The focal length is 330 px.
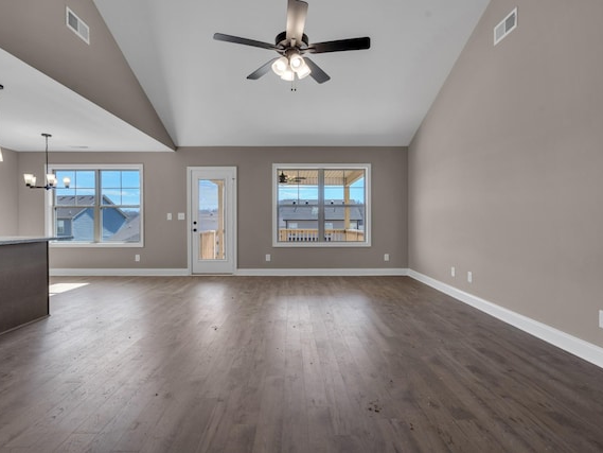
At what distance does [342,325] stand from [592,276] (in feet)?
6.94

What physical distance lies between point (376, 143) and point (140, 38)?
14.2 ft

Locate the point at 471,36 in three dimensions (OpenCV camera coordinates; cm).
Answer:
(218, -244, 435)

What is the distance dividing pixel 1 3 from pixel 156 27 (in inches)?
71.4

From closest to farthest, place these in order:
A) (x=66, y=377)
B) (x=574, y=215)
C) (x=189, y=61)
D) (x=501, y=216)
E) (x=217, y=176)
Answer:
(x=66, y=377)
(x=574, y=215)
(x=501, y=216)
(x=189, y=61)
(x=217, y=176)

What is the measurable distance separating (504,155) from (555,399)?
2513 mm

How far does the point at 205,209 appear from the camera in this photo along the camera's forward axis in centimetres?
657

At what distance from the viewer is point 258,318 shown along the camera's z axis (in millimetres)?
3697

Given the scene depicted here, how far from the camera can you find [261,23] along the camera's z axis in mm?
4162

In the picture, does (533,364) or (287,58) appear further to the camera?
(287,58)

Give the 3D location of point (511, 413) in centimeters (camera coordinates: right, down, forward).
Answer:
(118, 105, 191)

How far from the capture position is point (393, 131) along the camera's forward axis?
621 centimetres

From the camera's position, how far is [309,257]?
663cm

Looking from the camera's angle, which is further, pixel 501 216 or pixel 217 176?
pixel 217 176

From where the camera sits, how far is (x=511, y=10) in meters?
3.56

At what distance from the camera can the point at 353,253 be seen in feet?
21.7

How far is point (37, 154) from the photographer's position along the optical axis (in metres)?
6.41

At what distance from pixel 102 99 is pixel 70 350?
295 cm

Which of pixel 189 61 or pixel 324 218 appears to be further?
pixel 324 218

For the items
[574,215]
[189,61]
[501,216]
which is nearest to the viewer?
[574,215]

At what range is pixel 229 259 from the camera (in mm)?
6556

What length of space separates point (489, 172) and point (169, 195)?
5.46 meters

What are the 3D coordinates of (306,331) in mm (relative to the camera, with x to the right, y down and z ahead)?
(48, 1034, 3278)
